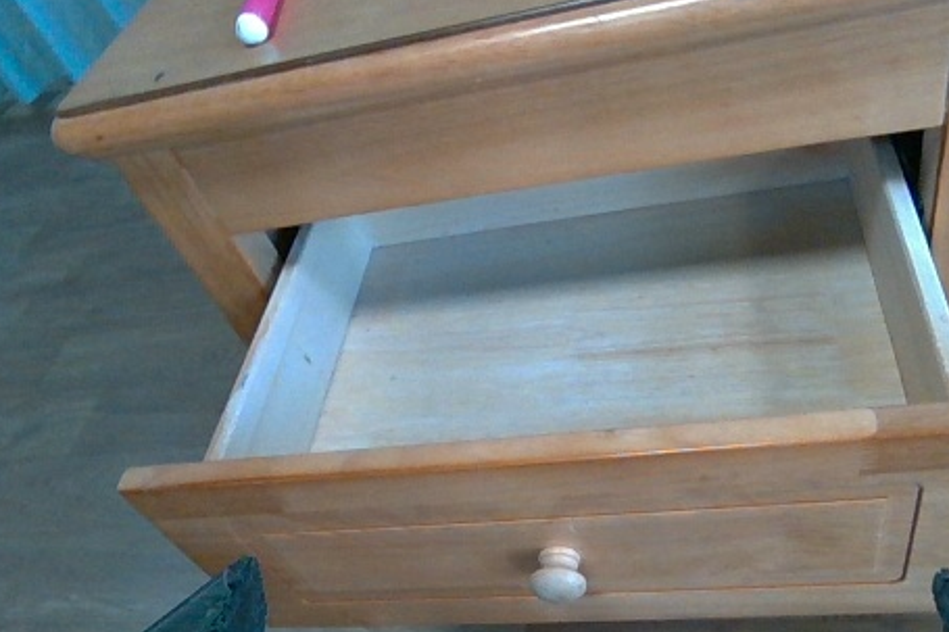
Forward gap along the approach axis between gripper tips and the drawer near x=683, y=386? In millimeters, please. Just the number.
320

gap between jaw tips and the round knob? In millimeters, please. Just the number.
252

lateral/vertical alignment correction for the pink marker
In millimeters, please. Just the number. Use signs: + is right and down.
[-135, -28]

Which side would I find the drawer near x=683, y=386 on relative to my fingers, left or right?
right

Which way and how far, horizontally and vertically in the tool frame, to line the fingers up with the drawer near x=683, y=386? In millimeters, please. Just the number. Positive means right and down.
[80, 156]

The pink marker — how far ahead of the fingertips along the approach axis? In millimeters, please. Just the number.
356

